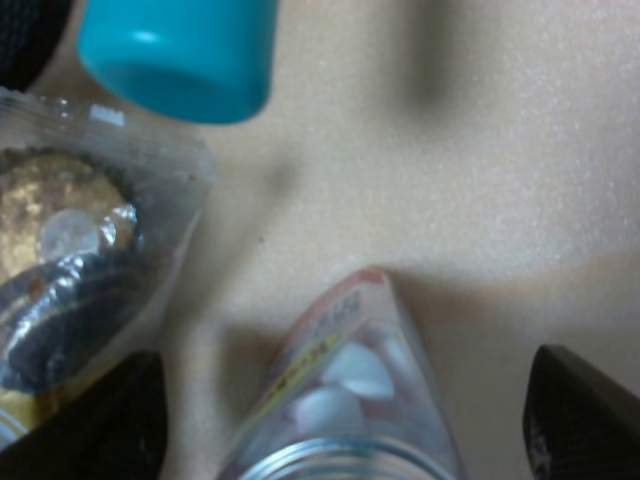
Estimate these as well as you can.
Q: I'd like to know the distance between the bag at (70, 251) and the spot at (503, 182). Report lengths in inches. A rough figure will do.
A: 3 in
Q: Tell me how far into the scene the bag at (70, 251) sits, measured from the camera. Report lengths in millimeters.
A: 95 mm
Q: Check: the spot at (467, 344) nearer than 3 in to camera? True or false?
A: False
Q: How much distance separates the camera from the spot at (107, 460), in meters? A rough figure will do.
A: 0.10 m
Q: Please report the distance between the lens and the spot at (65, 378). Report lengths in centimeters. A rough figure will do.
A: 10 cm
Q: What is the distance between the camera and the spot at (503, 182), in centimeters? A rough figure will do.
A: 12 cm
